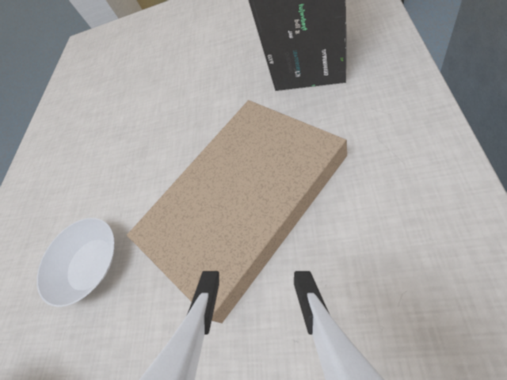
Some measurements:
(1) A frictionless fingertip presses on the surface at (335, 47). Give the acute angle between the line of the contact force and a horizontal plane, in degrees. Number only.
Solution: 0
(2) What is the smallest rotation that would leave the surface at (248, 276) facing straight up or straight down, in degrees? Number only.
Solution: 89
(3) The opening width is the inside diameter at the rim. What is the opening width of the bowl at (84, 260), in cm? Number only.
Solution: 11
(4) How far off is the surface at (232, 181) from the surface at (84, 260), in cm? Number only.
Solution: 22
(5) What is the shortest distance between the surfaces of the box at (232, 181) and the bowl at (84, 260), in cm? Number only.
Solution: 2
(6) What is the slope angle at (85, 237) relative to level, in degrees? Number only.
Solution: 45
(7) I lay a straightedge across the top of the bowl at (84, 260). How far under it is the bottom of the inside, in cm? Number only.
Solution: 2
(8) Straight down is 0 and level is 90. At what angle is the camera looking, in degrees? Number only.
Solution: 34
